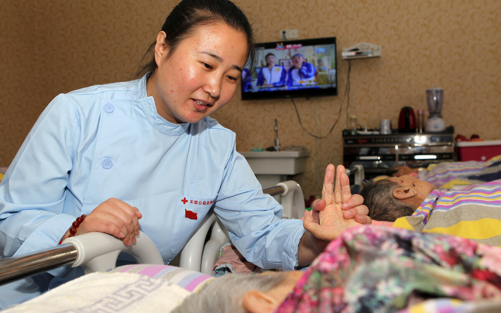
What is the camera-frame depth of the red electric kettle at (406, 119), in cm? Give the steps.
Edge pixels: (407, 106), (407, 132)
Actual span across the line of sight ≈ 27.7 cm
Apparent span = 132 − 106 = 26 px
Focal length ≈ 380 px
Distance from the camera = focal length × actual span / apparent span = 380 × 27.7 / 26 = 404.8 cm
